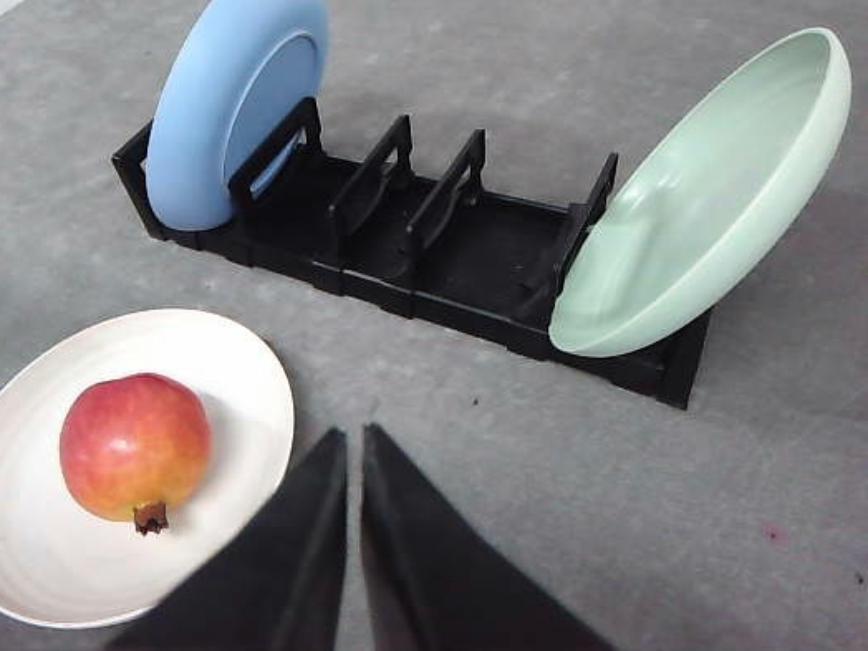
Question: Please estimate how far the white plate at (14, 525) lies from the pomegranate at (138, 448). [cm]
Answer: about 10.4cm

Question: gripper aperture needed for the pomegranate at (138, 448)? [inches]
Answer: about 3.1in

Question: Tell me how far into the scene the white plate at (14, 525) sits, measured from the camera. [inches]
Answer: about 16.6in

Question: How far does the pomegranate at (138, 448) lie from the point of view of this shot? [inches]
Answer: about 15.0in

